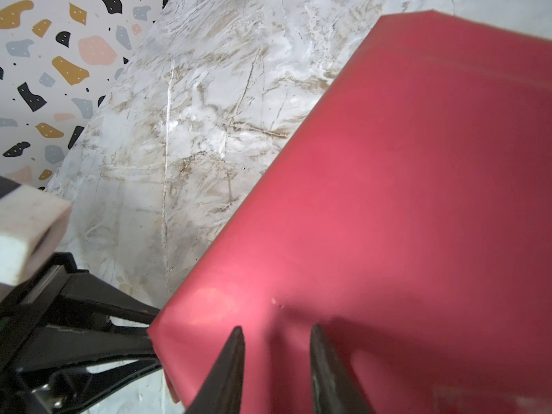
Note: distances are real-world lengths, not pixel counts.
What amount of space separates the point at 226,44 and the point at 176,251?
27.4 cm

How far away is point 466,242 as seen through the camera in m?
0.084

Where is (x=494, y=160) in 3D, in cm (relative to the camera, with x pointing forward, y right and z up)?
(8.8, 8.4, 1.7)

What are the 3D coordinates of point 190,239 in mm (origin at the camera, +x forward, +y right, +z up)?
(247, -90, -32)

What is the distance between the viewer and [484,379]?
0.237 ft

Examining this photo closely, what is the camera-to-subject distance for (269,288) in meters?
0.109

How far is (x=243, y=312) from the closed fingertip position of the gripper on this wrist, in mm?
22

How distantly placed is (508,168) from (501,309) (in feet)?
0.157

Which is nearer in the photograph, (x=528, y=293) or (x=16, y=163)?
(x=528, y=293)

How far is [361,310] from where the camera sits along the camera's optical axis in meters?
0.091

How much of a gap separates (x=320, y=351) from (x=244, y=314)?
44 mm

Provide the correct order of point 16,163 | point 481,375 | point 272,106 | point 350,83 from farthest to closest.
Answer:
point 16,163 > point 272,106 > point 350,83 > point 481,375

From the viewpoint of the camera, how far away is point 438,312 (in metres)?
0.081

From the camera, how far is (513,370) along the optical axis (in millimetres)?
71

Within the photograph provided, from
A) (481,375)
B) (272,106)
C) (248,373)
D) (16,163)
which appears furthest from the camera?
(16,163)

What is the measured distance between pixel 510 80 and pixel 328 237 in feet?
0.313

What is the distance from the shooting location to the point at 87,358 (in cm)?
13.0

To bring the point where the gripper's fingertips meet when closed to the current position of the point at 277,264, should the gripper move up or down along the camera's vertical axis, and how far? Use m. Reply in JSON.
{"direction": "up", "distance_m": 0.024}

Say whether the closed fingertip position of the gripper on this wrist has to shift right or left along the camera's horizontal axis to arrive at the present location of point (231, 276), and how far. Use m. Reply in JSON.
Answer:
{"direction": "left", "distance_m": 0.023}

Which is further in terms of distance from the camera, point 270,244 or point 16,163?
point 16,163

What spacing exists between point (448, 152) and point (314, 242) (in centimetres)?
6.7

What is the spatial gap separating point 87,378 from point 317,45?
1.085 ft

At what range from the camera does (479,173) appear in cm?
8.9

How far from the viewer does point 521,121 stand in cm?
8.8

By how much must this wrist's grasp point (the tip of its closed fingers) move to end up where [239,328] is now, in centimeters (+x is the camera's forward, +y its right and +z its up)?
(-0.5, -1.4, 0.6)

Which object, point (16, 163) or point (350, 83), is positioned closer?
point (350, 83)

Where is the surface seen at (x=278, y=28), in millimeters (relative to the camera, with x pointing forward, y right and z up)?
(286, 3, 208)
